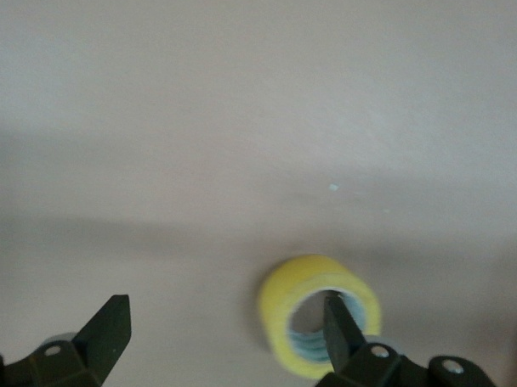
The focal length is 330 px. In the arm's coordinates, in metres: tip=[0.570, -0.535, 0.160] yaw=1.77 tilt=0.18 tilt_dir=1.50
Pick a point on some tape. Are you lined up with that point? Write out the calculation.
Tape: pixel (282, 311)
Where the gripper would land: (208, 233)
Offset right in the image: about 0.061 m
Offset up in the image: about -0.062 m
Image right, in the arm's axes = (cos(yaw), sin(yaw)) = (cos(1.77), sin(1.77)) = (-0.198, 0.980)
Image up, in the arm's axes = (-sin(yaw), cos(yaw)) = (-0.980, -0.198)
Move = offset right * image right + offset up * image up = 0.061 * (-0.198, 0.980) + (-0.062) * (-0.980, -0.198) = (0.049, 0.072) m
Goal = tip + move = (0.570, -0.535) + (0.049, 0.072) = (0.619, -0.463) m
Distance to move = sqrt(0.049^2 + 0.072^2) = 0.087 m
Lined up (within 0.02 m)? 0.087 >= 0.02, so no
